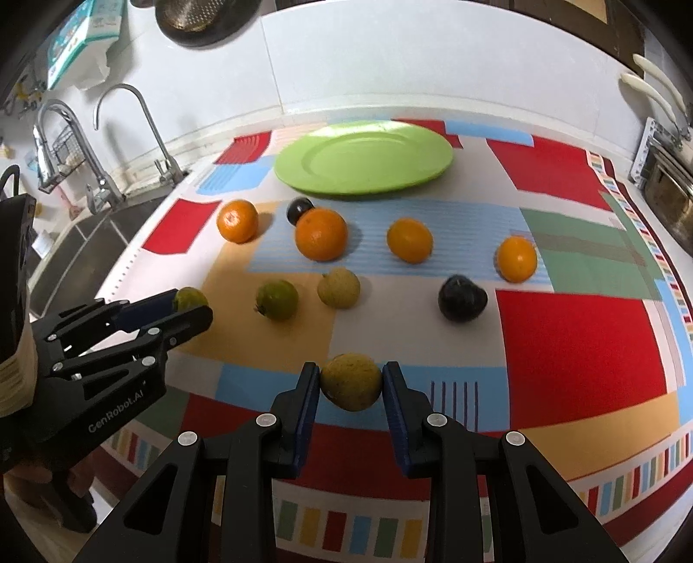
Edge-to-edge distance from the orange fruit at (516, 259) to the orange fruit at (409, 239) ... 4.9 cm
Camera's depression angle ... 51 deg
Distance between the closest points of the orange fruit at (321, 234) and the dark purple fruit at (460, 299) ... 7.3 cm
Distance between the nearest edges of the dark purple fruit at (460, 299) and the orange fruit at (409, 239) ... 2.9 cm
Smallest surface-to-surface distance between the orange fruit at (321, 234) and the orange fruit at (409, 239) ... 2.9 cm
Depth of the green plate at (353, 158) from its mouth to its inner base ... 1.5 cm
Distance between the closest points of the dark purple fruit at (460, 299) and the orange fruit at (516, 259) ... 3.6 cm
